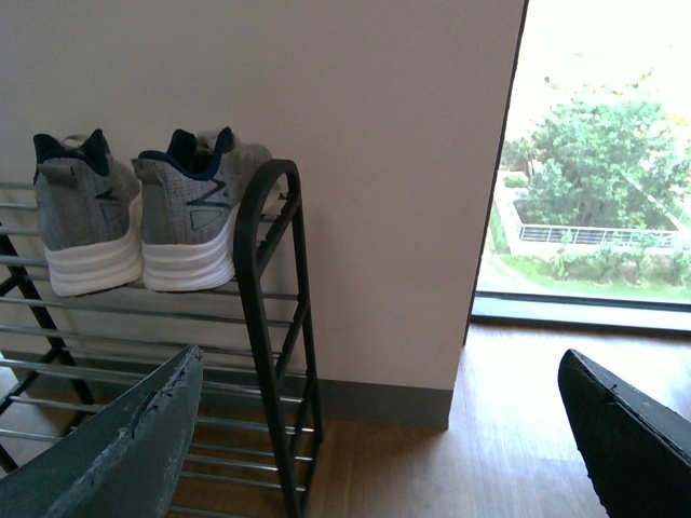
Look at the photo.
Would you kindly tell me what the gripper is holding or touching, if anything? The gripper does not appear to be holding or touching anything.
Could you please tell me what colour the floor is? The floor is brown.
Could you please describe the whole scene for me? A pair of sneakers sits on the top of a metal rack that stands against a plain wall. To the right, a large window looks out on trees and other plants. Two gripper fingers reach in from the lower left and lower right of the view.
In this image, how far are the gripper's fingertips from the shoes seen at 192,210? 11.5in
